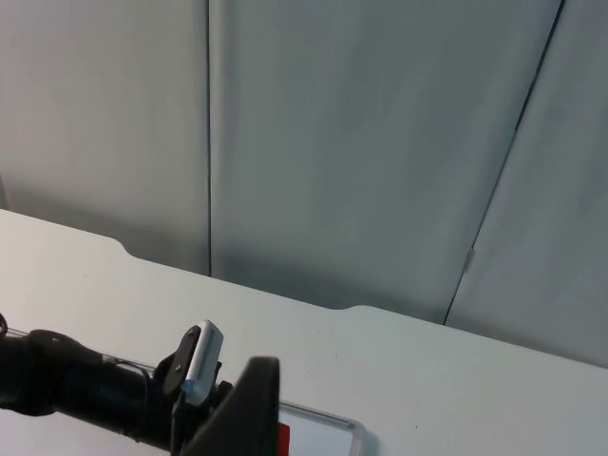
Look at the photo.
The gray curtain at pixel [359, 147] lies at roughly 773 millimetres from the camera.
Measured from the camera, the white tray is 709 millimetres away.
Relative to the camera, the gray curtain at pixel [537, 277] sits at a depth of 816 millimetres.
